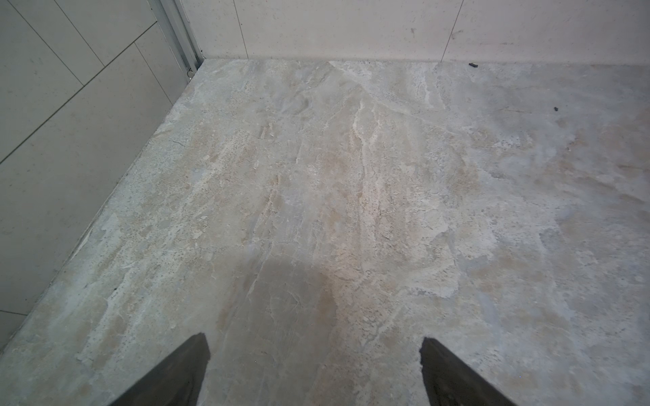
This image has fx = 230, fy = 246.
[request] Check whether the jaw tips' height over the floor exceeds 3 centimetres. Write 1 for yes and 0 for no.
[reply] 1
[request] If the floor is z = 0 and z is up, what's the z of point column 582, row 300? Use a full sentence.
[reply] Measured up from the floor, point column 582, row 300 is at 0.0 centimetres.
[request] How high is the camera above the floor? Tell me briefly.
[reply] The camera is 17.8 centimetres above the floor.
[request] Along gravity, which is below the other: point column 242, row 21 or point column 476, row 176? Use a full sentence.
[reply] Of point column 242, row 21 and point column 476, row 176, point column 476, row 176 is lower.
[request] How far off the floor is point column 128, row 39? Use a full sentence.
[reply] Measured up from the floor, point column 128, row 39 is at 5.0 centimetres.
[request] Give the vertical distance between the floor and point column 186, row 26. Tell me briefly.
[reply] Point column 186, row 26 is 3.2 centimetres above the floor.
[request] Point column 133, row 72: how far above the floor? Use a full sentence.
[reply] Relative to the floor, the height of point column 133, row 72 is 2.6 centimetres.
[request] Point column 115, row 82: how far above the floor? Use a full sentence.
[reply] Measured up from the floor, point column 115, row 82 is at 3.1 centimetres.
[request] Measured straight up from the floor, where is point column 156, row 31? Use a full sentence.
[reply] Measured up from the floor, point column 156, row 31 is at 3.9 centimetres.
